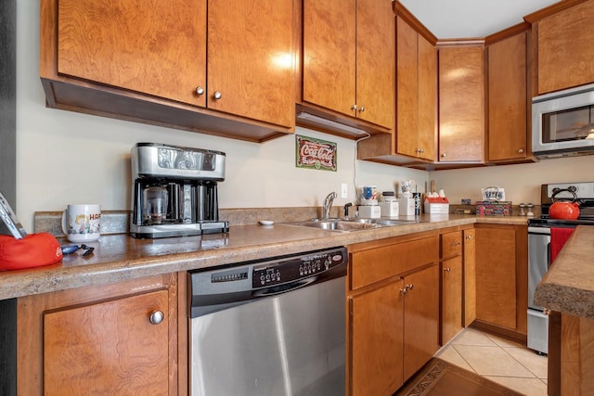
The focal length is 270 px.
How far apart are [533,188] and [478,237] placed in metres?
0.82

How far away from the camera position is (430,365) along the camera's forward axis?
172 centimetres

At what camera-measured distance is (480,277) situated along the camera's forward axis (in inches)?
85.4

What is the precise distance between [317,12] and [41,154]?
1.44m

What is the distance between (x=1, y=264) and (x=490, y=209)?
9.98 ft

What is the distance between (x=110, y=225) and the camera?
3.68 ft

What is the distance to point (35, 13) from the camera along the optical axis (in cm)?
100

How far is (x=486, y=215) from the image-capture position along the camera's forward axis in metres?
2.43

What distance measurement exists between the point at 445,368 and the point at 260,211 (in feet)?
4.97

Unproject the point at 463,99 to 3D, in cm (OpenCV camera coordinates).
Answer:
(152, -90, 248)

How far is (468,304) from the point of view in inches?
81.7

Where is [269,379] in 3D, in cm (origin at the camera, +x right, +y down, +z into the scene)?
(-9, 59, 88)

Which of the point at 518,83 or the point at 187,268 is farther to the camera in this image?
the point at 518,83

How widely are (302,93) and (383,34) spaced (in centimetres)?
98

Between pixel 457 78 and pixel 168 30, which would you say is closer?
pixel 168 30

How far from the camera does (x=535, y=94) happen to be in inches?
84.9

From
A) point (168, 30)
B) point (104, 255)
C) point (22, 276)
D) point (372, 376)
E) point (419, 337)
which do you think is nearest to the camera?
point (22, 276)

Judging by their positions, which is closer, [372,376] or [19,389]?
[19,389]

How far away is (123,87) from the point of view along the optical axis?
2.96 ft

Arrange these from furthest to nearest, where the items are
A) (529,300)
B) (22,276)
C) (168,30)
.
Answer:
1. (529,300)
2. (168,30)
3. (22,276)

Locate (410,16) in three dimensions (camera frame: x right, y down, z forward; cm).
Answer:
(88, -141, 210)

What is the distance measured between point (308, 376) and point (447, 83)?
2.65 m

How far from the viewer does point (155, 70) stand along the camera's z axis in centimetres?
95
